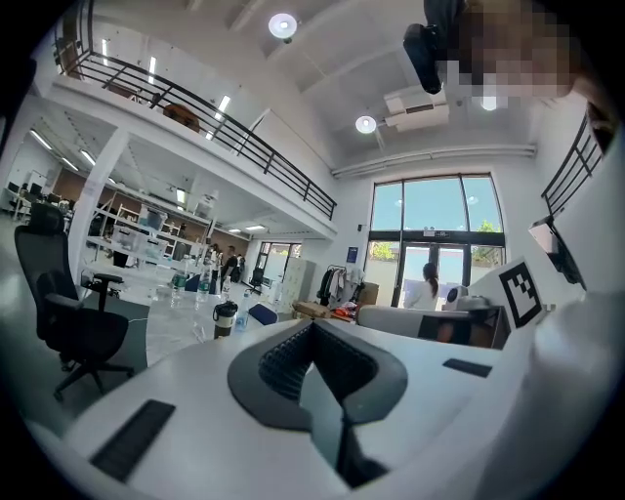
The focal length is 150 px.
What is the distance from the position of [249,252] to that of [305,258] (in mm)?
3671

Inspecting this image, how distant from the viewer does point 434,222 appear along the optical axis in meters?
3.05

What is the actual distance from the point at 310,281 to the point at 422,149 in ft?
16.58

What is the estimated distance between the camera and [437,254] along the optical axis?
2.85 metres

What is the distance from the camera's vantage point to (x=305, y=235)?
5.29 meters

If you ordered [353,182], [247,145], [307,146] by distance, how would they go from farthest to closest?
[353,182] > [307,146] > [247,145]

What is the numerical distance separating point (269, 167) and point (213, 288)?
282.2cm

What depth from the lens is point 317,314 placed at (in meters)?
2.81

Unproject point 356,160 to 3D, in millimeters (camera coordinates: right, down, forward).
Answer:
(1598, -3071, 4604)

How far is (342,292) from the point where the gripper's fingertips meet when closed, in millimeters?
3820

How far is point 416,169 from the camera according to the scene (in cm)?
333.4

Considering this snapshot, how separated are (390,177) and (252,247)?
22.056 ft

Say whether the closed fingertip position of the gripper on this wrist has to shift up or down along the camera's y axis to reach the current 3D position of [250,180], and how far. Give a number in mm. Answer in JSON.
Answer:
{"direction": "up", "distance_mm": 1331}

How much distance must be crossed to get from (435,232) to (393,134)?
10.305 ft

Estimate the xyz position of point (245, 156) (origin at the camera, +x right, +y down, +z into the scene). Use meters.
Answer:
(-1.353, -1.884, 2.603)

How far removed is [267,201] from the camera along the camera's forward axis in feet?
9.29

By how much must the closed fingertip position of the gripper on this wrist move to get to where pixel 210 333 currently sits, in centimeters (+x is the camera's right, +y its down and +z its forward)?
(-52.3, 38.5, 49.4)

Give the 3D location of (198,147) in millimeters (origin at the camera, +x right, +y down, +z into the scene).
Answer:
(-1810, -1613, 1748)

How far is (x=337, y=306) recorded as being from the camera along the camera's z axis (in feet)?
12.06

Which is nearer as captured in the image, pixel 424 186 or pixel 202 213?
pixel 202 213

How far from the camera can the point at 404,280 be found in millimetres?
3221

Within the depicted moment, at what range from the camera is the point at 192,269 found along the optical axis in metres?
2.17

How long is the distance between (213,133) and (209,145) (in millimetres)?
598

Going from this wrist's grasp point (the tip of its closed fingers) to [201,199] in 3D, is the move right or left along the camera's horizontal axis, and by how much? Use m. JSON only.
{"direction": "left", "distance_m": 1.817}

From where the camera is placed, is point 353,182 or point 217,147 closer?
point 217,147

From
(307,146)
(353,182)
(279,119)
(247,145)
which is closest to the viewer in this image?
(247,145)

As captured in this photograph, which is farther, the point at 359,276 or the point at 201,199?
the point at 359,276
